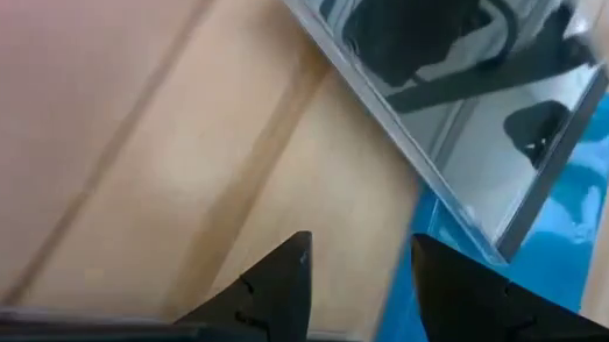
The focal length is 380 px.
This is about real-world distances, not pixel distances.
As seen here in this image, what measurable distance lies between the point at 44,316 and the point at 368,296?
15.0 centimetres

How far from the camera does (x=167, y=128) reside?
0.546 ft

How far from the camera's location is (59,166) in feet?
0.483

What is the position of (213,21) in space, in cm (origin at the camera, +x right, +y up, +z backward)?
(-4.2, 6.9, -18.0)

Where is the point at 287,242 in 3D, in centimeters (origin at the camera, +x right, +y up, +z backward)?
(-0.4, -1.9, -9.7)

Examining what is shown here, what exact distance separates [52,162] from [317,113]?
0.119 meters

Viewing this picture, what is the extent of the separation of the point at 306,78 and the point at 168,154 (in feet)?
0.265

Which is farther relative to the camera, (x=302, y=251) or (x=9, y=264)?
(x=9, y=264)

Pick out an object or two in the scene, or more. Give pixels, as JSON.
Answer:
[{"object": "silvery case", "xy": [455, 86]}]

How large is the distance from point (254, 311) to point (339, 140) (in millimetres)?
155

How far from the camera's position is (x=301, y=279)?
8.2 centimetres

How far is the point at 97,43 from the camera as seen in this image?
0.156m

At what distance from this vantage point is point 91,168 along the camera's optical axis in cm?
15.2

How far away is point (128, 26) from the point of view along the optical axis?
162 millimetres

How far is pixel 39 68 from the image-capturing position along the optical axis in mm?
146

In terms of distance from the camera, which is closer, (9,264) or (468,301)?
(468,301)

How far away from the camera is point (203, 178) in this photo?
0.566ft

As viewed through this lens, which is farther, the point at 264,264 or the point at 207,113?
the point at 207,113
